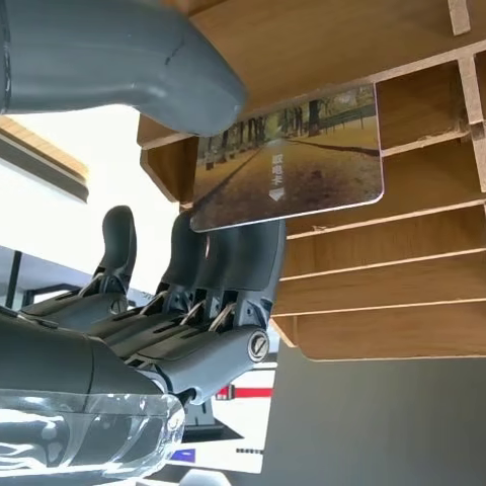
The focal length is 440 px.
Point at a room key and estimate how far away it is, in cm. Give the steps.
Position in the image: (289, 156)
Edge pixels: (195, 171), (379, 142)
Span in the image = sqrt((379 - 195)**2 + (171 - 142)**2) = 186 px
Actual span ~ 5.7 cm
Depth = focal length * actual span / span in the image = 440 * 5.7 / 186 = 13.5 cm
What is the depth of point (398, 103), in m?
0.137
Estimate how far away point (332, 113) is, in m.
0.123
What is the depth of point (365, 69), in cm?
11.8
